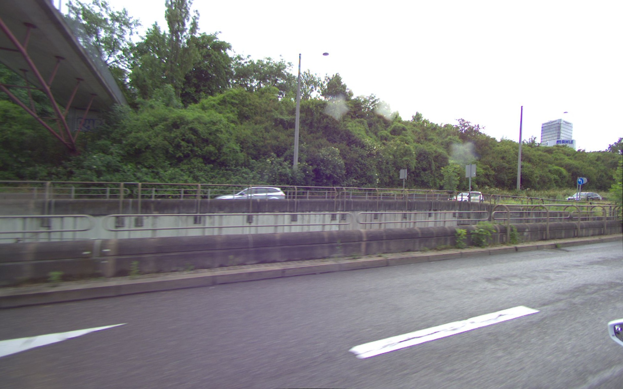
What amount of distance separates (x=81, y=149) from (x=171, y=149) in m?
5.68

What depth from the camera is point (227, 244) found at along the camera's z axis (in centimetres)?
628

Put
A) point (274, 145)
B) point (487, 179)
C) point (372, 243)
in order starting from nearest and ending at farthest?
1. point (372, 243)
2. point (274, 145)
3. point (487, 179)

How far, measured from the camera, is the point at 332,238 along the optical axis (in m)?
7.36

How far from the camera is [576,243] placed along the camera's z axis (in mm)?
11185

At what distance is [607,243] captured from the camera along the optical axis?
36.5ft

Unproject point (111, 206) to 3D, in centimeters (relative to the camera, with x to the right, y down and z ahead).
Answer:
(-821, 38, 1296)

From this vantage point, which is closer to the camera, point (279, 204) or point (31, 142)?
point (279, 204)

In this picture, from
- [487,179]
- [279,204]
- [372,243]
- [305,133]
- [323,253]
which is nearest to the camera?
[323,253]

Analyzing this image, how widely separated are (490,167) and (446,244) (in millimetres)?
37094

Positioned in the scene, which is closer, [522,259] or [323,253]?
[323,253]

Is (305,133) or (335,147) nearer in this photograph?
(335,147)

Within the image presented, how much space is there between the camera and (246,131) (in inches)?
1024

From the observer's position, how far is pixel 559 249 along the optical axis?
9845mm

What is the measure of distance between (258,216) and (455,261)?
406 inches

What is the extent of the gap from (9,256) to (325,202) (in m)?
13.9

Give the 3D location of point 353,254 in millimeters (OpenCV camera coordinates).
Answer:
(924, 1296, 7421)

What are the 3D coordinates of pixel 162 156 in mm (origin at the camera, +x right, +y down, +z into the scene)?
(-10715, -2762, 22536)

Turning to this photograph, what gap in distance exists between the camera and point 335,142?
30.4m

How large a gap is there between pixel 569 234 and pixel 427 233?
7.59 metres

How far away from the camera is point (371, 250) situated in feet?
26.0

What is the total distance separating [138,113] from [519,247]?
83.6 feet

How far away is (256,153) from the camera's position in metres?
26.6
